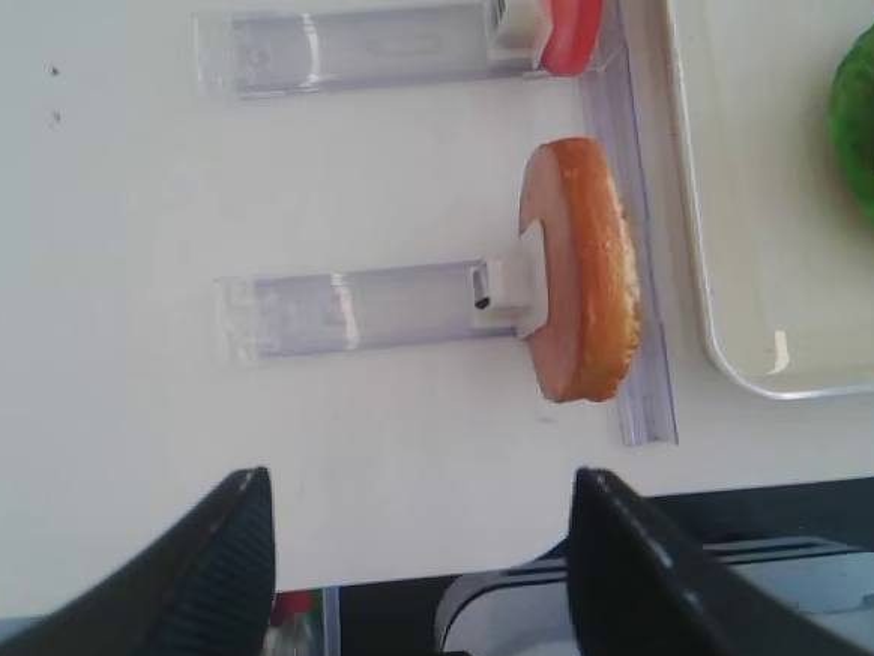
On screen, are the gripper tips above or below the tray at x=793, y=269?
In the image, the gripper tips are below the tray at x=793, y=269.
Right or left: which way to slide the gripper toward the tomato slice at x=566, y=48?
Confirmed: right.
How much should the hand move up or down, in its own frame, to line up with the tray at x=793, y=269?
In the end effector's frame, the vertical correction needed to align with the tray at x=793, y=269 is 24 millimeters down.
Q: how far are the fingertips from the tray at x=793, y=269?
266 millimeters away.
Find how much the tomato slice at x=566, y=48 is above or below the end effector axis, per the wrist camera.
Around 67 millimeters up, I think.
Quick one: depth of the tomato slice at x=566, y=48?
The camera is 280 millimeters from the tomato slice at x=566, y=48.
